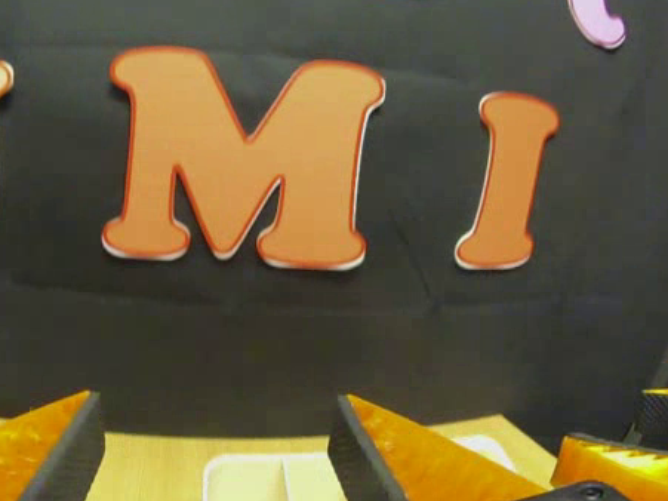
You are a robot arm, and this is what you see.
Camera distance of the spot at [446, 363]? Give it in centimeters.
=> Estimated at 81.5 centimeters.
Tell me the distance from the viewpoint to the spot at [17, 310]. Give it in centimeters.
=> The camera is 60.2 centimeters from the spot at [17, 310].
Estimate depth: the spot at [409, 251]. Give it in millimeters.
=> Somewhere near 729 millimeters.
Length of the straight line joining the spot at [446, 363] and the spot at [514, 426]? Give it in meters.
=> ~0.296 meters
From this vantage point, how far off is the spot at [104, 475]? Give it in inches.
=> The spot at [104, 475] sits about 24.0 inches away.
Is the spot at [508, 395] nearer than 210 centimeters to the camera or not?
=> yes
